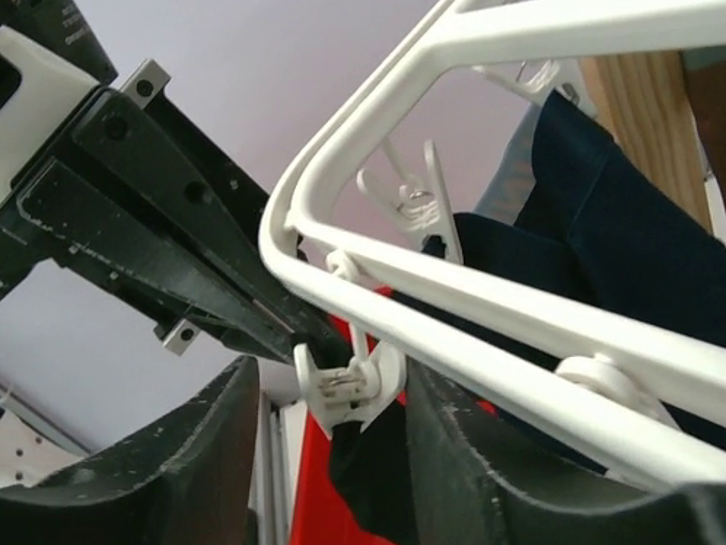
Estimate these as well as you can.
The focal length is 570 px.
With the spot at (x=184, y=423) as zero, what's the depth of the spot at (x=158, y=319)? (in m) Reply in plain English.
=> 0.150 m behind.
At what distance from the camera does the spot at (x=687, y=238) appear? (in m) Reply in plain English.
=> The camera is 0.245 m from the spot at (x=687, y=238).
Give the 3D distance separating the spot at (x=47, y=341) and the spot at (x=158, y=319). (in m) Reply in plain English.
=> 0.642 m
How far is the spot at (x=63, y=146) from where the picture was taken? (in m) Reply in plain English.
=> About 0.188 m.
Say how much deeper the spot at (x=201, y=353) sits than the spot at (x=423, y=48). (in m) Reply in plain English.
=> About 0.645 m.
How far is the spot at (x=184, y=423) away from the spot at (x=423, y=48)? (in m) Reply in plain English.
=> I'd say 0.142 m.
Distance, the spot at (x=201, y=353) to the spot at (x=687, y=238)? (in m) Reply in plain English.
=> Straight line: 0.708 m.
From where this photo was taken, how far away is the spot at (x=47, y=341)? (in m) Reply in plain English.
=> Close to 0.777 m.
